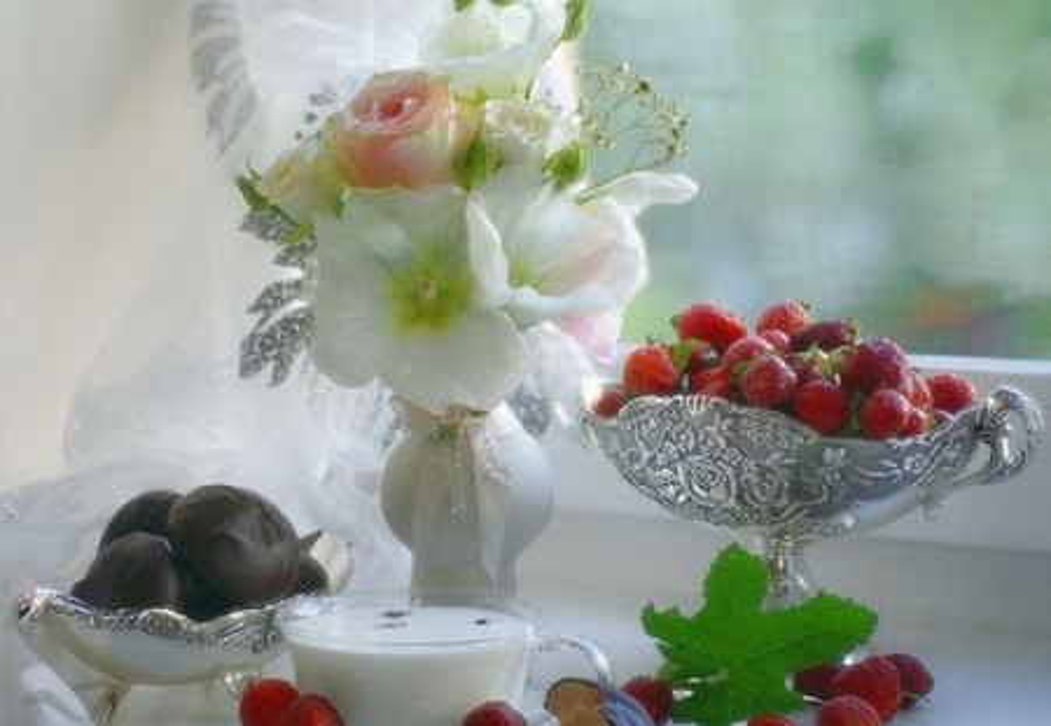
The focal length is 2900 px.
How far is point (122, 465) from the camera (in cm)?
128.7
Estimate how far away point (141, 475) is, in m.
1.29
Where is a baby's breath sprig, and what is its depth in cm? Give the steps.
Position in the image: (629, 122)
Opposite edges: (587, 68), (662, 164)
Size in the image = sqrt((662 - 587)^2 + (164 - 68)^2) = 122 px
Actual size ≈ 6.1 cm
Distance = focal length * actual size / size in the image = 2900 * 6.1 / 122 = 145.0 cm
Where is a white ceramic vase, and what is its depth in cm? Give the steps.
Position in the image: (465, 496)
Opposite edges: (458, 409), (475, 589)
Size in the image = sqrt((475 - 458)^2 + (589 - 409)^2) = 181 px
Actual size ≈ 7.6 cm
Distance = focal length * actual size / size in the image = 2900 * 7.6 / 181 = 121.8 cm
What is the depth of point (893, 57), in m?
1.47
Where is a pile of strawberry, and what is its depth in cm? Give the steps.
Position in the image: (795, 370)
Opposite edges: (631, 351), (972, 398)
Size in the image = sqrt((972 - 631)^2 + (398 - 351)^2) = 344 px
Actual size ≈ 14.5 cm
Distance = focal length * actual size / size in the image = 2900 * 14.5 / 344 = 122.2 cm
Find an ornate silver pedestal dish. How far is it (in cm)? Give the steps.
Position in the image: (802, 470)
Opposite edges: (620, 470), (1031, 456)
Size in the image = sqrt((1031 - 620)^2 + (470 - 456)^2) = 411 px
Actual size ≈ 17.2 cm
Distance = focal length * actual size / size in the image = 2900 * 17.2 / 411 = 121.4 cm
